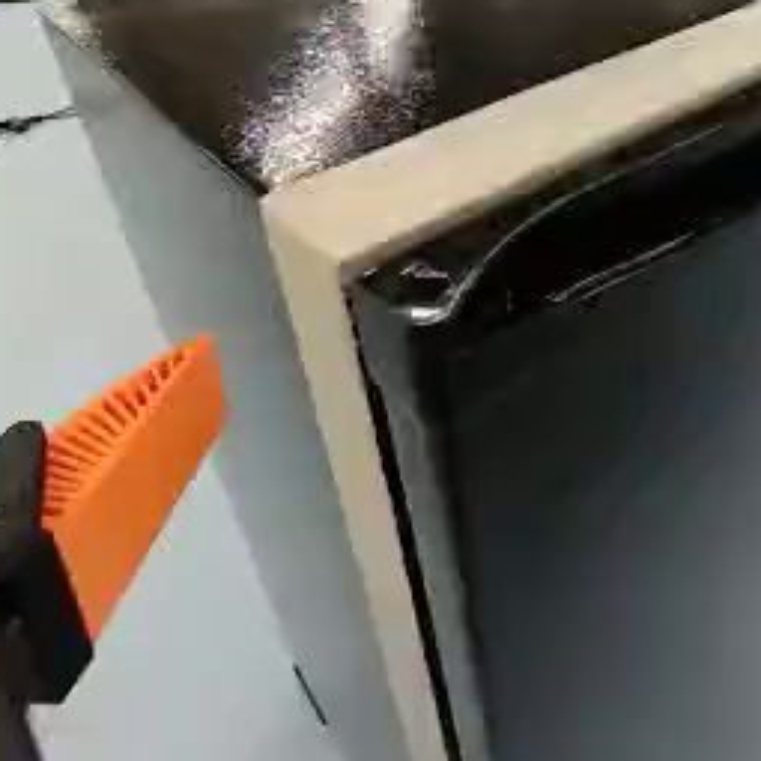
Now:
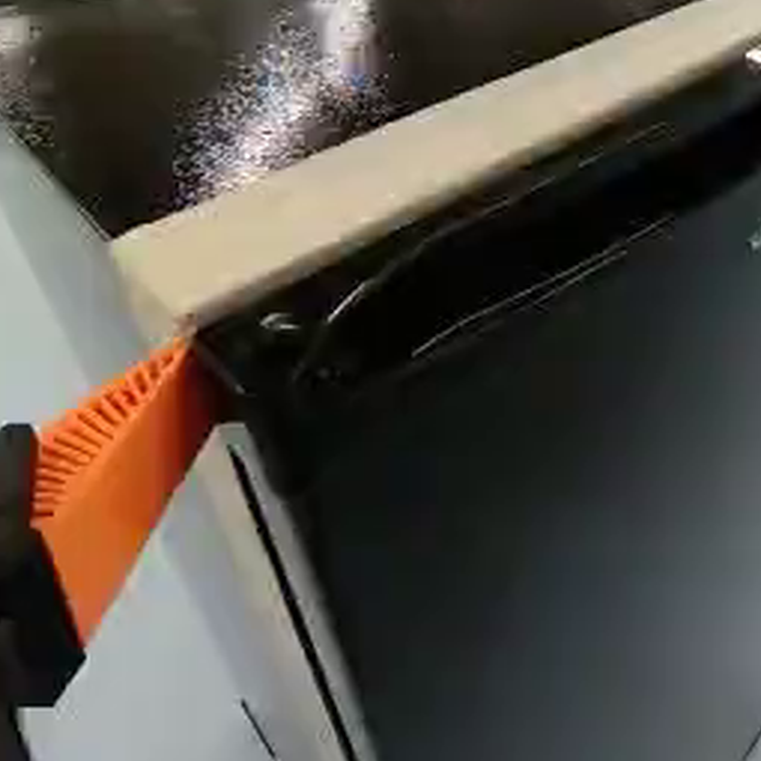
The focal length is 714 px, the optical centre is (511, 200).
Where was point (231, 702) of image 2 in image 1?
[283, 670]
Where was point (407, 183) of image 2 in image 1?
[523, 155]
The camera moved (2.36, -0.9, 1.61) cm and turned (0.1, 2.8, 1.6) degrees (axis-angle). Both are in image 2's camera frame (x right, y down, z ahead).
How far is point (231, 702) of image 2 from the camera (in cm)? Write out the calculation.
Same point in image 1: (283, 670)
Lens distortion: small
Corrected for the turn = (283, 670) rotated by (-0.1, -2.8, -1.6) degrees = (257, 686)
Shift in x = 257 - 231 = 26 px
Pixels from centre = 257 - 511 = -254 px
Depth = (focal length · move right - pixels from centre · move ahead) / shift = (714 · 2.36 - (-254) · 1.61) / 26 = (1685.04 - (-408.94)) / 26 = 2093.98 / 26 = 80.5 cm
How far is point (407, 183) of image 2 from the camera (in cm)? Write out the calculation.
Same point in image 1: (523, 155)
Lens distortion: small
Corrected for the turn = (523, 155) rotated by (-0.1, -2.8, -1.6) degrees = (487, 156)
Shift in x = 487 - 407 = 80 px
Pixels from centre = 487 - 511 = -24 px
Depth = (focal length · move right - pixels from centre · move ahead) / shift = (714 · 2.36 - (-24) · 1.61) / 80 = (1685.04 - (-38.64)) / 80 = 1723.68 / 80 = 21.5 cm
